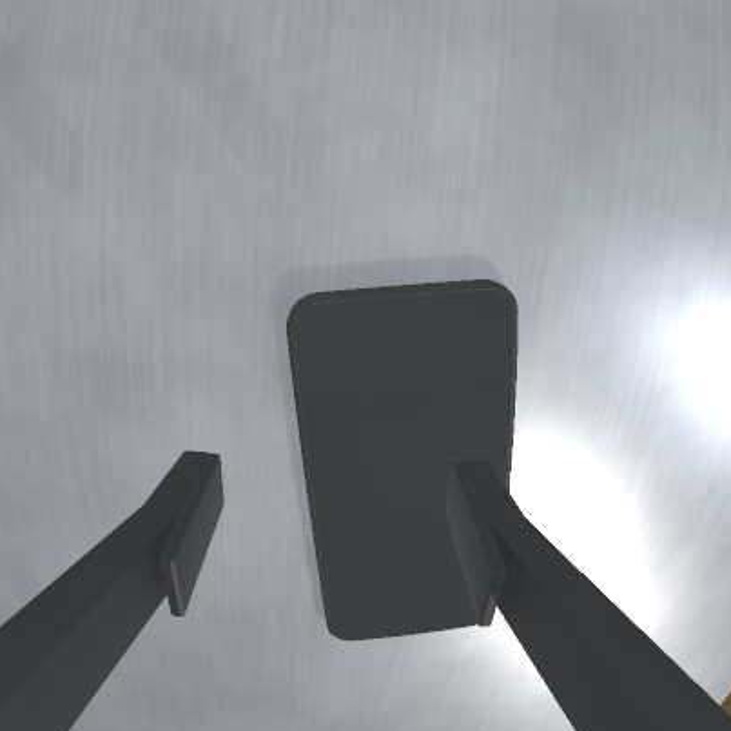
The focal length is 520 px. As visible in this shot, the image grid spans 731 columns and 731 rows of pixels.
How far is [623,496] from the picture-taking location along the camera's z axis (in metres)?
0.200

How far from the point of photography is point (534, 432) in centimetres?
18.4

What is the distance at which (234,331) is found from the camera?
6.39 inches

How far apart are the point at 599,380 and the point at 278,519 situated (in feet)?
0.427

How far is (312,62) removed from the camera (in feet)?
0.444

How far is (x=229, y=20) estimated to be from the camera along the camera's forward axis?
128 mm

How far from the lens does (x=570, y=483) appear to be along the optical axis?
194mm

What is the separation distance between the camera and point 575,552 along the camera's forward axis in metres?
0.208

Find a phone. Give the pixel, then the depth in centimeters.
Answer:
(398, 441), 17.1 centimeters

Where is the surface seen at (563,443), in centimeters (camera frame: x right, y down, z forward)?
(7.5, 3.0, 18.7)

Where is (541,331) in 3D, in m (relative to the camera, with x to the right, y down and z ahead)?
(0.060, -0.011, 0.171)

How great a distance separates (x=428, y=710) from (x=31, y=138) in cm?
32.0

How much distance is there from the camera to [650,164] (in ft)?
0.501
